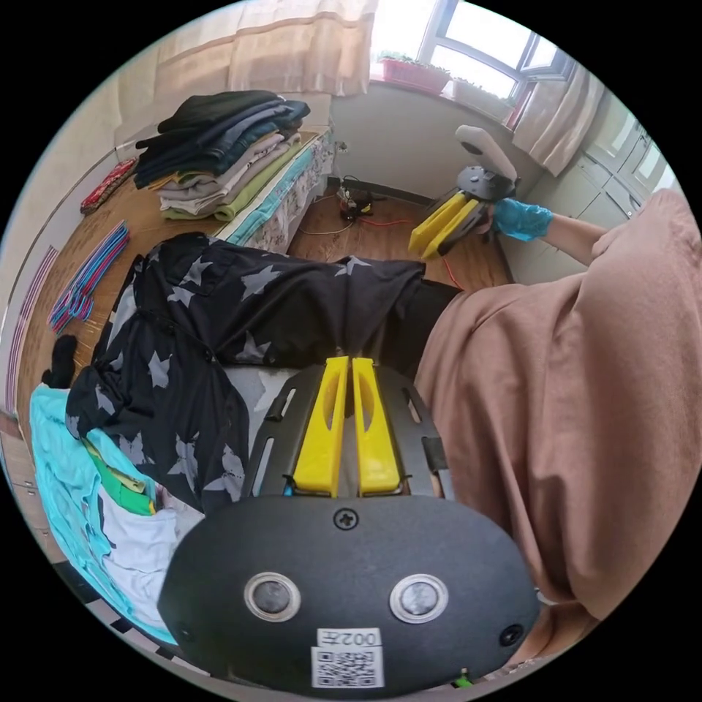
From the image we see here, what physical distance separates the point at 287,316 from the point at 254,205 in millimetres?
510

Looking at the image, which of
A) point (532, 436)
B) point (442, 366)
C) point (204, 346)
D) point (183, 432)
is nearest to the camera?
point (532, 436)

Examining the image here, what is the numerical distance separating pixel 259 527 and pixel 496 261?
2.003m

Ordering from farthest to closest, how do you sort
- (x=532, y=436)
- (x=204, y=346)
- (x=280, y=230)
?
1. (x=280, y=230)
2. (x=204, y=346)
3. (x=532, y=436)

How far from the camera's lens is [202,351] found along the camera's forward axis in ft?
0.953

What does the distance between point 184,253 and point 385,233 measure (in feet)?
4.189

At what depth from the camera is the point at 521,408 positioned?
0.126 m

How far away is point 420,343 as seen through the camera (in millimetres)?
247

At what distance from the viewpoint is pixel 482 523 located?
40 millimetres

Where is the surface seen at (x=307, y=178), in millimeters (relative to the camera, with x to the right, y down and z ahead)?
(-237, -913, 809)

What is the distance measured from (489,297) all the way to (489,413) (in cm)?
15.7

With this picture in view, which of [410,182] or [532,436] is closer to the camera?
[532,436]

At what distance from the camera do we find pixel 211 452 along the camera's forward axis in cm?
21.7

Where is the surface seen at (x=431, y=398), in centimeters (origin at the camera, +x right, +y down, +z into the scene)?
(7.7, 4.1, 19.6)

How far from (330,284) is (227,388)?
21.4 cm

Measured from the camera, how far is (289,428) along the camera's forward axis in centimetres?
7.7

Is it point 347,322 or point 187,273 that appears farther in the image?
point 187,273

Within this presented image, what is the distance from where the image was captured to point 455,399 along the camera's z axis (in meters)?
0.183

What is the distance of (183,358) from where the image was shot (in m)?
0.284

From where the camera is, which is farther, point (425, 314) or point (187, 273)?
point (187, 273)

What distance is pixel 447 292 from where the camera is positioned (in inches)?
11.24

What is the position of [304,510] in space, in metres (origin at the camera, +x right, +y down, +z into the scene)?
(-0.014, 0.042, 0.047)

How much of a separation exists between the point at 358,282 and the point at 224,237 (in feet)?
1.378
